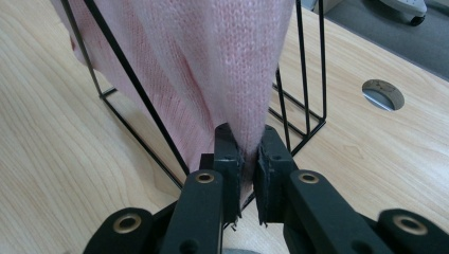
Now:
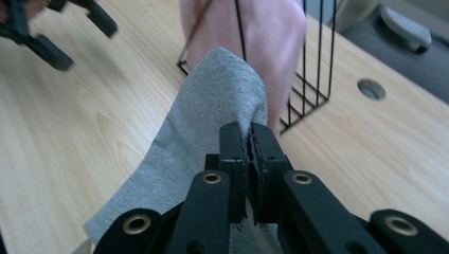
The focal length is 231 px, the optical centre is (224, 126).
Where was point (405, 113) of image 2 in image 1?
[436, 126]
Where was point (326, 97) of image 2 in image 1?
[321, 118]
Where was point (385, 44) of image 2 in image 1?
[377, 19]
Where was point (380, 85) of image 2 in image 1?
[395, 87]
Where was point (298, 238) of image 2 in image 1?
on the gripper
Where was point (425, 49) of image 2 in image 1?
[420, 19]
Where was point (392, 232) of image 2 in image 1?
on the gripper
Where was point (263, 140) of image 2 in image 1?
on the gripper
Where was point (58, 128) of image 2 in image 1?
out of view
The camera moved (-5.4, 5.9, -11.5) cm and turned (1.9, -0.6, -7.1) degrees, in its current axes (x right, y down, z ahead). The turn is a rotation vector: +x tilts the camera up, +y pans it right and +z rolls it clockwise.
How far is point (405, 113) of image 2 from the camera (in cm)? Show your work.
In image 1: (436, 126)
Lens distortion: small
Without the rotation = (436, 126) rotated by (-1.9, 0.6, 7.1) degrees = (439, 160)
Parallax in y = 160 - 113 = 47 px
Pixels from centre = 160 - 126 = 34 px
Depth = (focal length × move down - pixels from centre × move ahead) / parallax = (231 × 5.9 - 34 × (-11.5)) / 47 = (1362.9 - (-391)) / 47 = 1753.9 / 47 = 37.3 cm
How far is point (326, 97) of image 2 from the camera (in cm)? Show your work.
In image 1: (321, 118)
Lens distortion: small
Without the rotation = (321, 118) rotated by (-1.9, 0.6, 7.1) degrees = (324, 138)
Parallax in y = 138 - 97 = 41 px
Pixels from centre = 138 - 126 = 12 px
Depth = (focal length × move down - pixels from centre × move ahead) / parallax = (231 × 5.9 - 12 × (-11.5)) / 41 = (1362.9 - (-138)) / 41 = 1500.9 / 41 = 36.6 cm
